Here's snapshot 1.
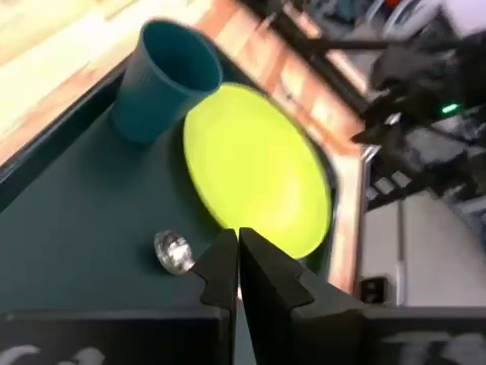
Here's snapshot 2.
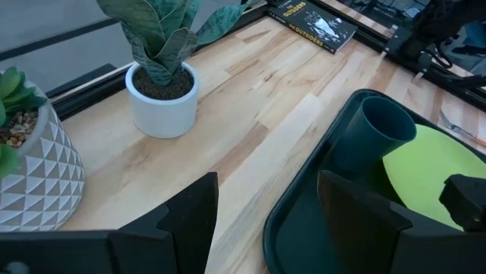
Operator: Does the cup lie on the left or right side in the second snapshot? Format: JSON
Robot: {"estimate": "right"}
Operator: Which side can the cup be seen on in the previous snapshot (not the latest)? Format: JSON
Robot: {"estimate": "left"}
